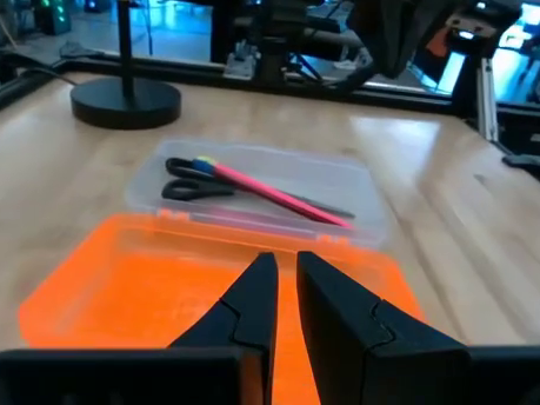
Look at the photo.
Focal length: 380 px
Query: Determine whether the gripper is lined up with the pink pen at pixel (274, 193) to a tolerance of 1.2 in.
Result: No.
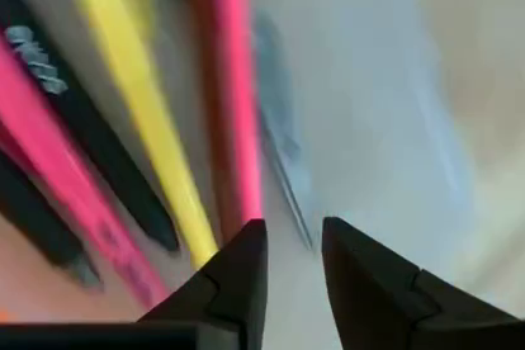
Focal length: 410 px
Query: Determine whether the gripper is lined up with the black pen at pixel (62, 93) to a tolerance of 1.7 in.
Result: No.
